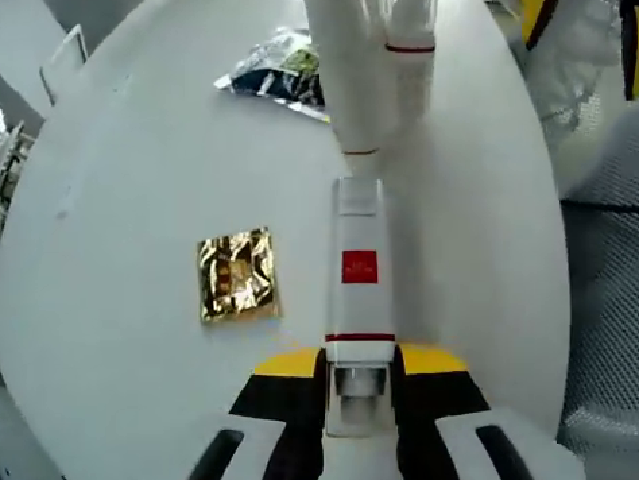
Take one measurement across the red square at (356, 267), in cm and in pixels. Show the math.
Physical size ≈ 1.4 cm
Opposite edges: (343, 267), (376, 267)
Apparent size = 376 − 343 = 33 px
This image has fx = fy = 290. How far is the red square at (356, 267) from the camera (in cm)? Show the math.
Depth = focal length × physical size / apparent size = 290 × 1.4 / 33 = 12.3 cm
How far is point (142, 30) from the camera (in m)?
0.456
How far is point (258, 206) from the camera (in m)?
0.204
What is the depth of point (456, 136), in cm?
20.2
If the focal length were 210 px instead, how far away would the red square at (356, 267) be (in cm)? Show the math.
Depth = focal length × physical size / apparent size = 210 × 1.4 / 33 = 8.9 cm
